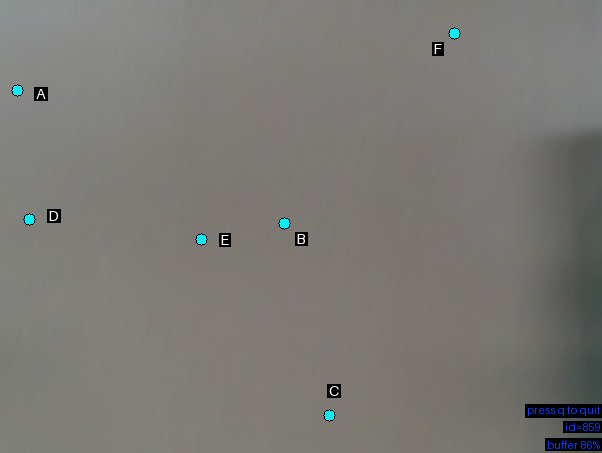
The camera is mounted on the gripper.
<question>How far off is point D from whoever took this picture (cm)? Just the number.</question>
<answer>61.7</answer>
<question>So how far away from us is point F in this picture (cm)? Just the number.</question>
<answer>58.1</answer>
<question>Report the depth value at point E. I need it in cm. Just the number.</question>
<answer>61.6</answer>
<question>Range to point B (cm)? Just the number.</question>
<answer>61.1</answer>
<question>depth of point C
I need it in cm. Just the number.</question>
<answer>63.9</answer>
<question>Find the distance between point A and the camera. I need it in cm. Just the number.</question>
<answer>59.9</answer>
